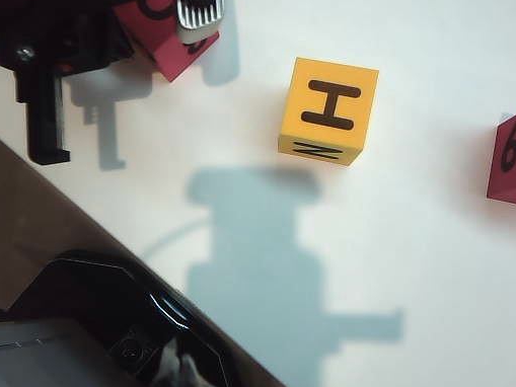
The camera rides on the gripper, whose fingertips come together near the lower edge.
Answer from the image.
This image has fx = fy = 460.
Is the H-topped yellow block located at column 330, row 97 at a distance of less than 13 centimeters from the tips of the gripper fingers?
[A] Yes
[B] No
B
